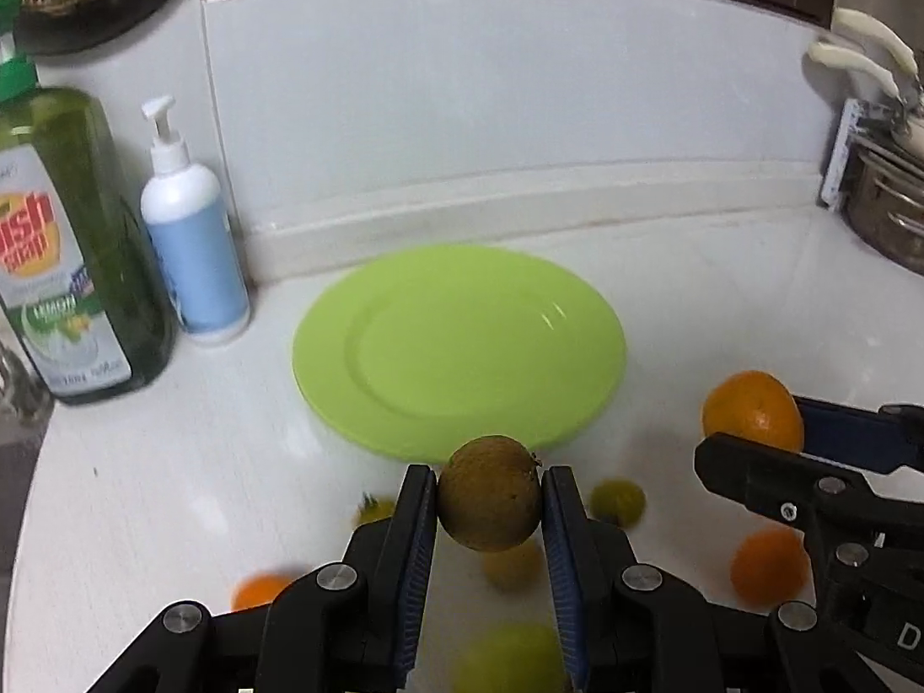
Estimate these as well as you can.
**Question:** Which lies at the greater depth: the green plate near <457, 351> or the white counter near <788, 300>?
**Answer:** Given the green plate near <457, 351> and the white counter near <788, 300>, the farther one from the lens is the white counter.

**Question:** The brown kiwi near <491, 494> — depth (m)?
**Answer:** The brown kiwi near <491, 494> is at a depth of 0.110 metres.

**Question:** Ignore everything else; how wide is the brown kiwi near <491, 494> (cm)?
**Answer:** A gripper closing on the brown kiwi near <491, 494> needs an opening of about 2.3 centimetres.

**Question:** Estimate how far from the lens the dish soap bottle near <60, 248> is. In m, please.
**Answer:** The dish soap bottle near <60, 248> lies at roughly 0.230 metres from the camera.

